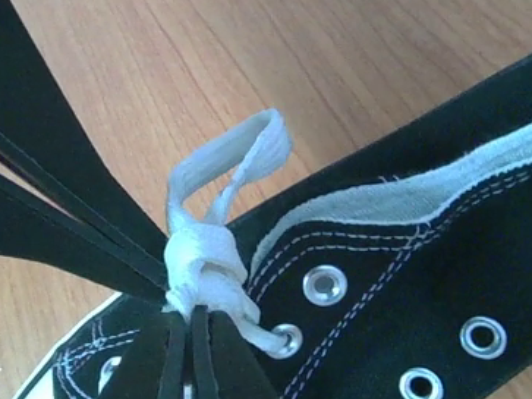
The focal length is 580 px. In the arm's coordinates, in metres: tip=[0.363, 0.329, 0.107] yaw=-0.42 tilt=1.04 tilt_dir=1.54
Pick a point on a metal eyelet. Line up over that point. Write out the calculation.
Metal eyelet: pixel (324, 280)
Where the gripper would land: (302, 367)
Offset right in the picture: about 0.010 m
Offset up in the picture: about 0.017 m
Picture right, in the arm's axes = (cos(yaw), sin(yaw)) = (cos(-0.42), sin(-0.42)) = (0.913, -0.408)
Picture up, in the arm's axes = (-sin(yaw), cos(yaw)) = (0.408, 0.913)
Move = offset right * picture right + offset up * picture up = 0.010 * (0.913, -0.408) + 0.017 * (0.408, 0.913) = (0.016, 0.011) m
Goal = tip + move = (0.363, 0.329) + (0.016, 0.011) = (0.379, 0.340) m
Length of the move = sqrt(0.016^2 + 0.011^2) = 0.019 m
Already lined up (within 0.02 m)? 0.019 < 0.02, so yes
